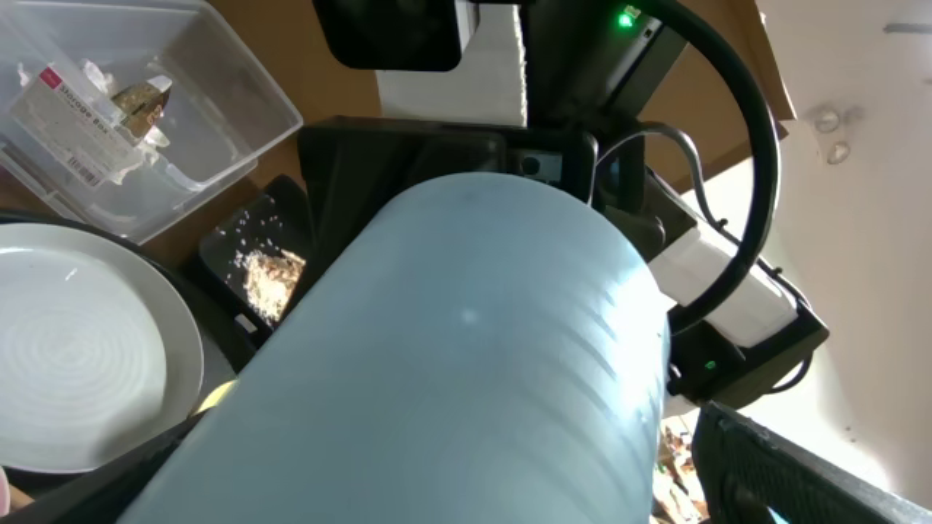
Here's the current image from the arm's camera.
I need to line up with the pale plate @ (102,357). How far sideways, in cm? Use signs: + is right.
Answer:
-27.6
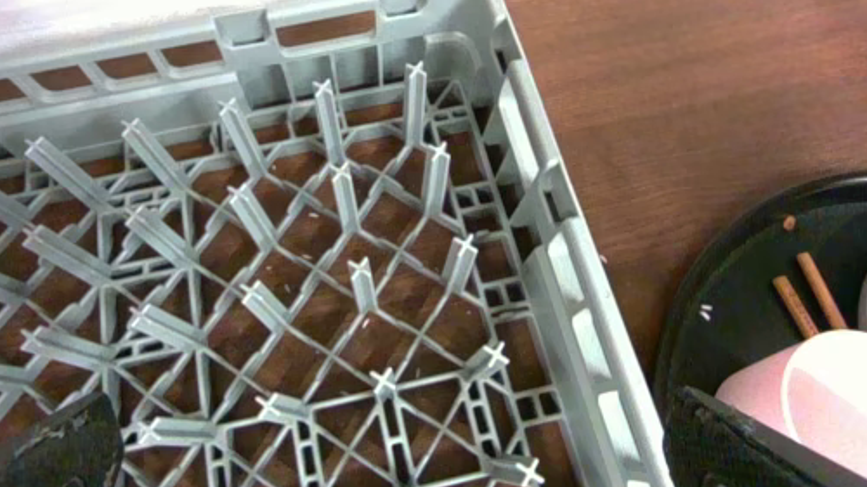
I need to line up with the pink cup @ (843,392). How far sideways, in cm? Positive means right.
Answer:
21.1
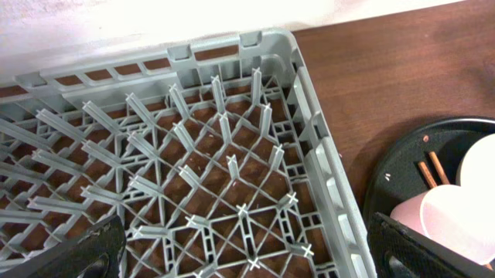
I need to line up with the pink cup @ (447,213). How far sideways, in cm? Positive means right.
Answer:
20.9
